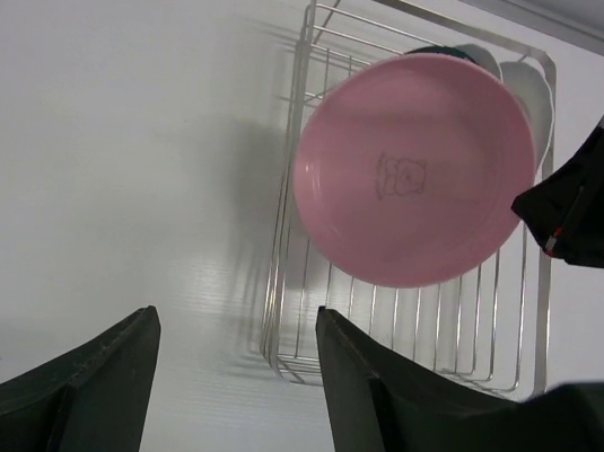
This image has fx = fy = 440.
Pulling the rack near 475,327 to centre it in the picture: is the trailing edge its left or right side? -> right
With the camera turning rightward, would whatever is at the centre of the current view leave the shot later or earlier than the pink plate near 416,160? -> earlier
